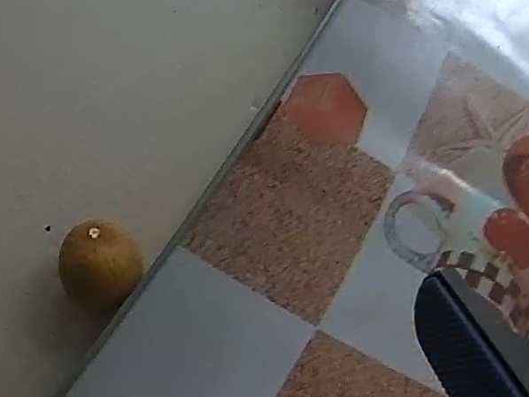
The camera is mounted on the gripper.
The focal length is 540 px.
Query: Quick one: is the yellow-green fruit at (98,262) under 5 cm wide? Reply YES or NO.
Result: YES.
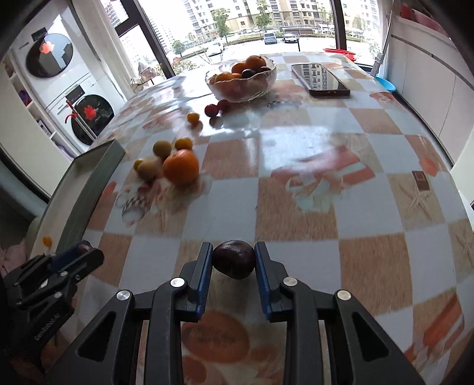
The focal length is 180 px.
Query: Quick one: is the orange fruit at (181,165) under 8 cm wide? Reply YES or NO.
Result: YES.
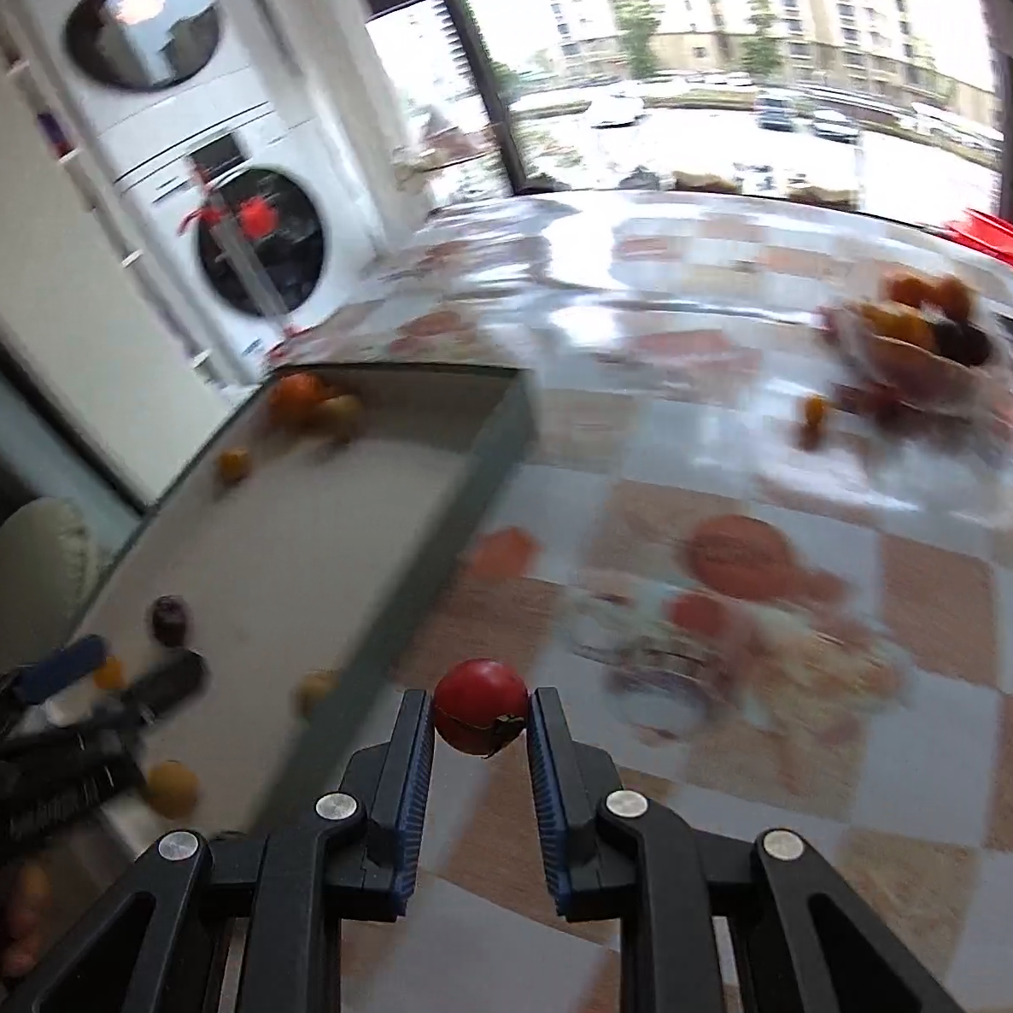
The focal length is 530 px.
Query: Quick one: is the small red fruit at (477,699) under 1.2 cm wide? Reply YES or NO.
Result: NO.
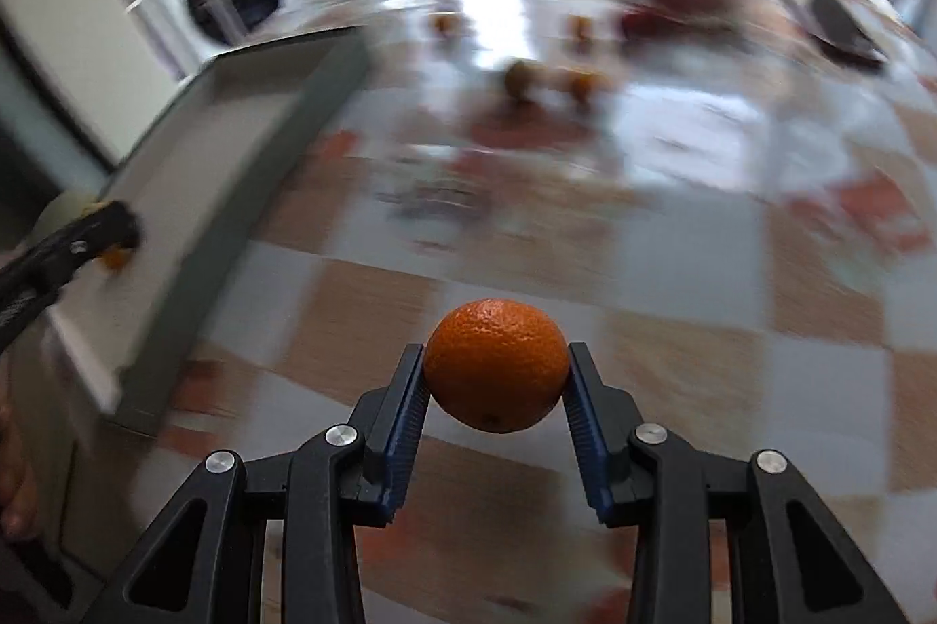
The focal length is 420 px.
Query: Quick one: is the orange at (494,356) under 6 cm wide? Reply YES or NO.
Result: YES.
